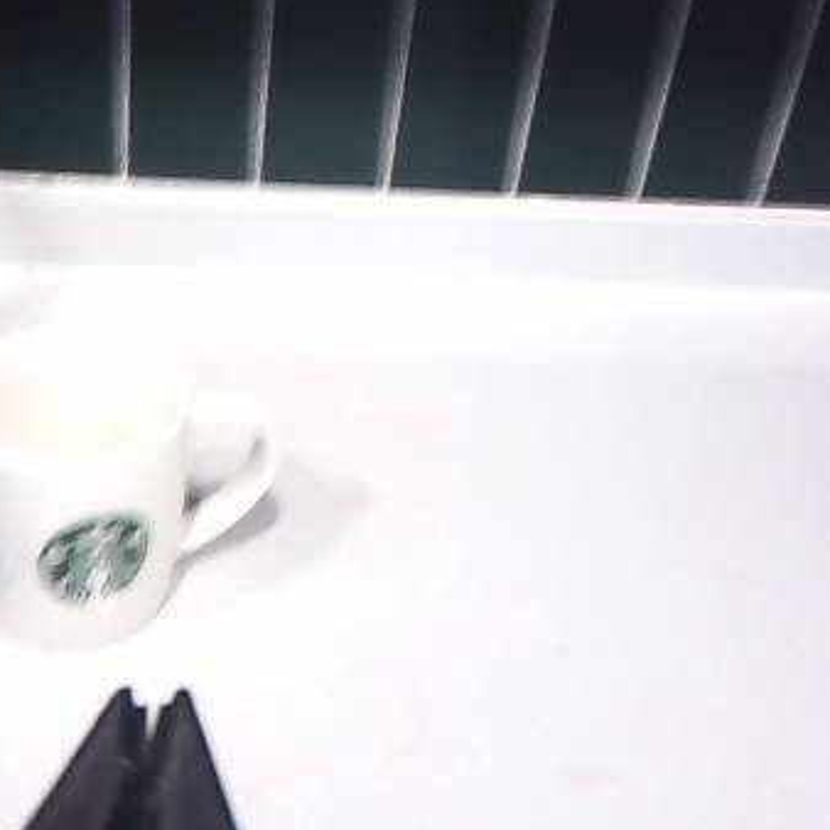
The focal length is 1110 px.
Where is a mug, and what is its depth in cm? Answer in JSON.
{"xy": [67, 421], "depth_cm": 43.4}
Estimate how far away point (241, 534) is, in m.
0.471
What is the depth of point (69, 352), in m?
0.425
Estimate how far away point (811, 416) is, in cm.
58.6
